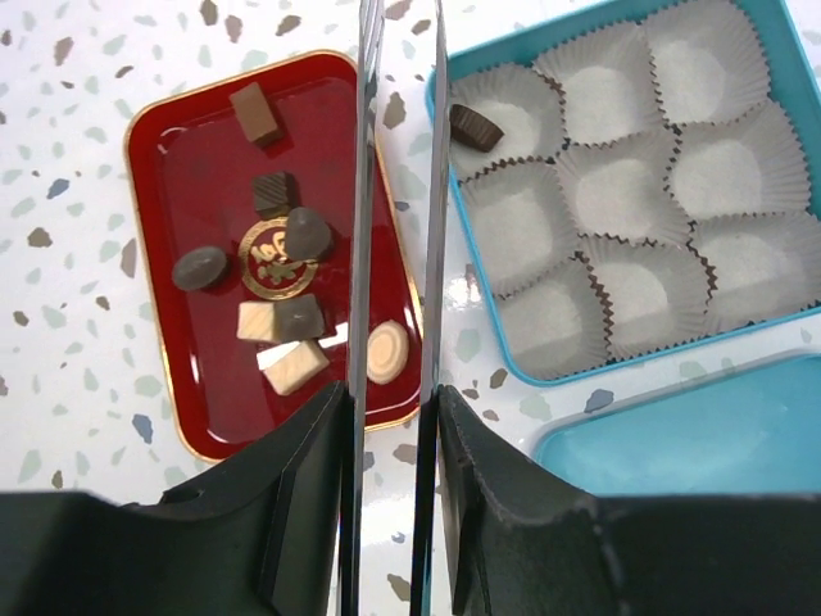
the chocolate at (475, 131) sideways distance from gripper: right: 4.3 cm
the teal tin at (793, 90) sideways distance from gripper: right: 20.4 cm
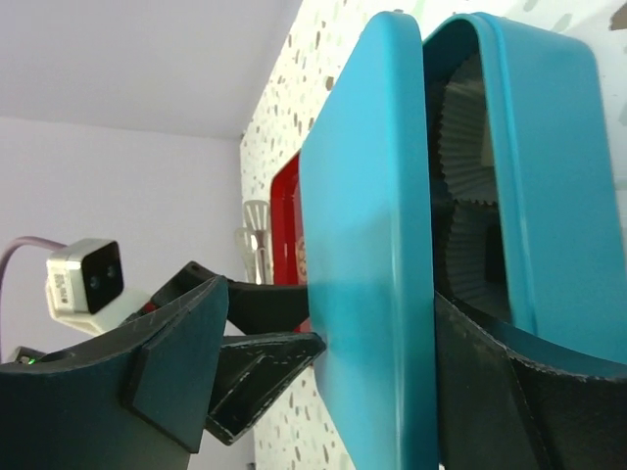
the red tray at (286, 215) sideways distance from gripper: left: 4.8 cm
